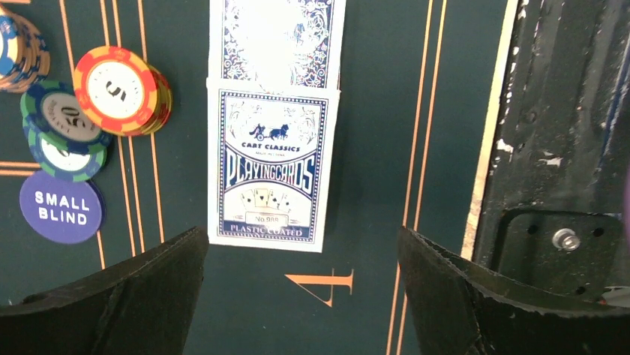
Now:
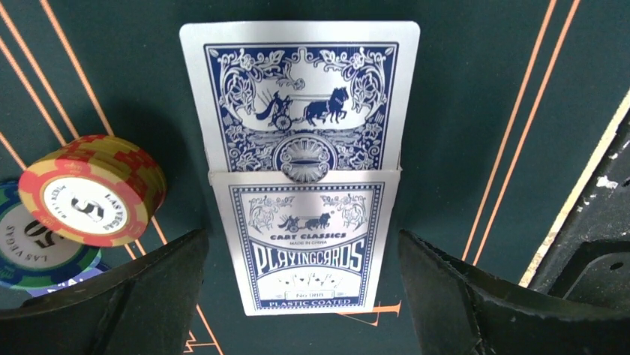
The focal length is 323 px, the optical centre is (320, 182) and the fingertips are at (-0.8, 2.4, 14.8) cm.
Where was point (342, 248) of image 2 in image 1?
[296, 164]
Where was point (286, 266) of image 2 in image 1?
[250, 179]
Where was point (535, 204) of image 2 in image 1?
[455, 163]
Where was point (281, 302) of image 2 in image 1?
[241, 226]
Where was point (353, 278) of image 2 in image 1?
[305, 201]
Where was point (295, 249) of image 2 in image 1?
[259, 160]
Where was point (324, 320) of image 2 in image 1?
[278, 284]
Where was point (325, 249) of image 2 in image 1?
[283, 163]
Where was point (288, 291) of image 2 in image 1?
[248, 211]
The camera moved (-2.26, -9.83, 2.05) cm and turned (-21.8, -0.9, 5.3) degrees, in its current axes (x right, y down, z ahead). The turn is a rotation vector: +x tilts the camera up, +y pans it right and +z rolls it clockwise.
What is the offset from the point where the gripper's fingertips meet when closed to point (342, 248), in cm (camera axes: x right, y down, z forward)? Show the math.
Same point in image 1: (296, 164)
Lens distortion: small
Without the rotation = (296, 164) rotated by (21.8, 0.9, -5.3) degrees = (291, 34)
Shift in y = 34 - 248 = -214 px
Pixels from centre = 34 - 182 = -148 px
Depth = (focal length * move down - pixels from centre * move ahead) / shift = (323 * (-9.83) - (-148) * 2.05) / (-214) = (-3175.09 - (-303.4)) / (-214) = -2871.69 / (-214) = 13.4 cm
Right of the camera = (x - centre x) * depth / focal length = (342 - 320) * 13.4 / 323 = 0.9 cm
Down from the camera = (y - centre y) * depth / focal length = (248 - 182) * 13.4 / 323 = 2.7 cm
From the fingertips = (right, down, depth) - fingertips = (0.9, 2.7, 13.4) - (-0.8, 2.4, 14.8) = (1.7, 0.3, -1.4) cm
Between the fingers? yes
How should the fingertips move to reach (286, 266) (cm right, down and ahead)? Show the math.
Same point in image 1: (250, 179)
Lens distortion: small
Without the rotation = (250, 179) rotated by (21.8, 0.9, -5.3) degrees = (244, 57)
Shift in y = 57 - 266 = -209 px
Pixels from centre = 57 - 182 = -125 px
Depth = (focal length * move down - pixels from centre * move ahead) / shift = (323 * (-9.83) - (-125) * 2.05) / (-209) = (-3175.09 - (-256.25)) / (-209) = -2918.84 / (-209) = 14.0 cm
Right of the camera = (x - centre x) * depth / focal length = (286 - 320) * 14.0 / 323 = -1.5 cm
Down from the camera = (y - centre y) * depth / focal length = (266 - 182) * 14.0 / 323 = 3.6 cm
From the fingertips = (right, down, depth) - fingertips = (-1.5, 3.6, 14.0) - (-0.8, 2.4, 14.8) = (-0.7, 1.2, -0.8) cm
Between the fingers? yes
